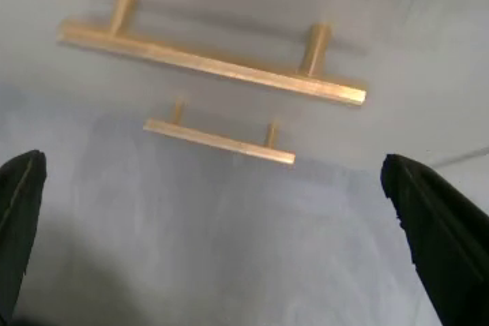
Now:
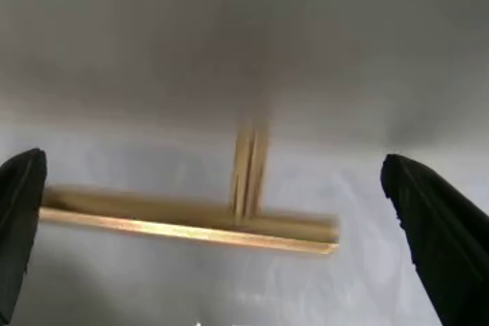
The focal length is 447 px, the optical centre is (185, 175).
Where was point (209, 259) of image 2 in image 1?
[236, 288]
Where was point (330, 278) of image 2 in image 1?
[346, 323]
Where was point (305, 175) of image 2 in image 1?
[334, 224]
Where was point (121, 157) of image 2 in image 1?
[172, 185]
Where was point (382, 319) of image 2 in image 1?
out of view
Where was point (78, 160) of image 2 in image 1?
[134, 182]
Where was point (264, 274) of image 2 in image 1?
[285, 309]
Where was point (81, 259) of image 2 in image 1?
[122, 270]
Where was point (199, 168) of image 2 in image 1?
[239, 204]
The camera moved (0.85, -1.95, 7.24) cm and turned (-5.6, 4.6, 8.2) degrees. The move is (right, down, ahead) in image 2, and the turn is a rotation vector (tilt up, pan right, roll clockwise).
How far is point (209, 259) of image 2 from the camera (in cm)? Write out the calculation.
In image 1: (236, 288)
Lens distortion: small
Corrected for the turn = (236, 288) rotated by (5.6, -4.6, -8.2) degrees = (211, 236)
Disparity in y = 236 − 259 = -23 px
Pixels from centre = 236 − 175 = 61 px
Depth = (focal length × move down − pixels from centre × move ahead) / disparity = (447 × (-1.95) − 61 × 7.24) / (-23) = (-871.65 − 441.64) / (-23) = -1313.29 / (-23) = 57.1 cm
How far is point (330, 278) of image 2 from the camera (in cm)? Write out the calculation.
In image 1: (346, 323)
Lens distortion: small
Corrected for the turn = (346, 323) rotated by (5.6, -4.6, -8.2) degrees = (319, 252)
Disparity in y = 252 − 278 = -26 px
Pixels from centre = 252 − 175 = 77 px
Depth = (focal length × move down − pixels from centre × move ahead) / disparity = (447 × (-1.95) − 77 × 7.24) / (-26) = (-871.65 − 557.48) / (-26) = -1429.13 / (-26) = 55.0 cm
